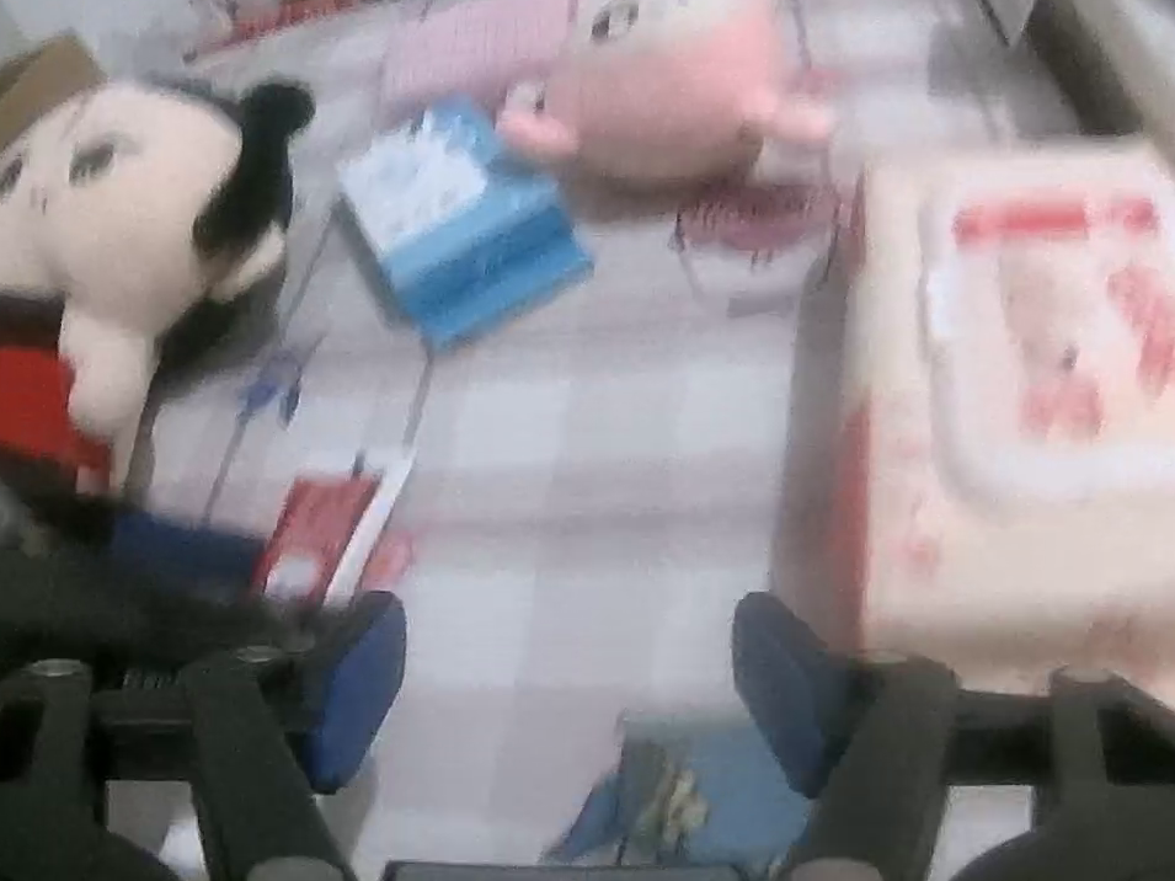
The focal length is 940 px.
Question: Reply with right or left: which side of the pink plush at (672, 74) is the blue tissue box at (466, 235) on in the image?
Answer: Left

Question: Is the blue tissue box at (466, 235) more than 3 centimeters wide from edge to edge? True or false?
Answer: True

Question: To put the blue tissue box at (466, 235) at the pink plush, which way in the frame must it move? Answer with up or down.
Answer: Up

